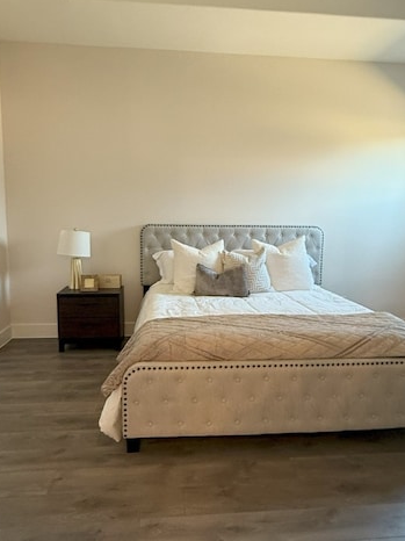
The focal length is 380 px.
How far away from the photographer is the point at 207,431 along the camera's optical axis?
2.26 meters

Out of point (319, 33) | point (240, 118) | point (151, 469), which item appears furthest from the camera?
point (240, 118)

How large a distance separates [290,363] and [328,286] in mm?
2548

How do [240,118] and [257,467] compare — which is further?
[240,118]

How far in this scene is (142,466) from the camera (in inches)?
85.1

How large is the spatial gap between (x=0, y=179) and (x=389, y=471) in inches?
165

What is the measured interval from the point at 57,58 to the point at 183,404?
3.73 m

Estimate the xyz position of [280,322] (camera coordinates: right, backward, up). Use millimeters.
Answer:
(516, -2532, -336)

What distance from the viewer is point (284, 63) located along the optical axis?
13.7 ft

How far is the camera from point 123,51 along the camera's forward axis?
4032 millimetres

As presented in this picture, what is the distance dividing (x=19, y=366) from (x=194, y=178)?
8.49 ft

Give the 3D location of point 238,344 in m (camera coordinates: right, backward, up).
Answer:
(0.22, -2.28, -0.43)

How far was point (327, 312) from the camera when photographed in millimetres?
2932

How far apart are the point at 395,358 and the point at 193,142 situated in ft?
9.81

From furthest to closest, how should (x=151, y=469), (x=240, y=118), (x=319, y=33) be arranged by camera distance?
(x=240, y=118), (x=319, y=33), (x=151, y=469)

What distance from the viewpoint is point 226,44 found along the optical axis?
390cm

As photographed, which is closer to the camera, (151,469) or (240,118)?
(151,469)

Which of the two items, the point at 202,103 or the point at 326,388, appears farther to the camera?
the point at 202,103

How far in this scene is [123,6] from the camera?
3157mm

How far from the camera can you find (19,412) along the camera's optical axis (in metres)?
2.72

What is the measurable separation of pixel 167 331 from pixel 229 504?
0.96 m

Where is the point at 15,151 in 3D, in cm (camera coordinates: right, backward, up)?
(-198, -408, 127)

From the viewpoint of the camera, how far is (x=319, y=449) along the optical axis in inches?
91.7
